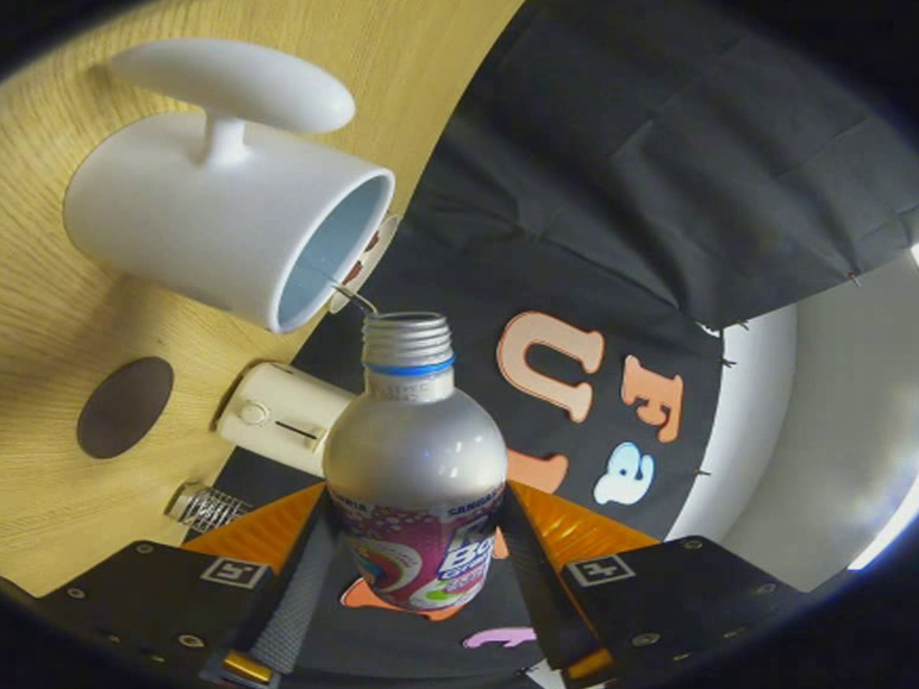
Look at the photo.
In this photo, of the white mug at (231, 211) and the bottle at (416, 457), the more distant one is the bottle.
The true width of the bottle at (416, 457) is 5.8 centimetres.
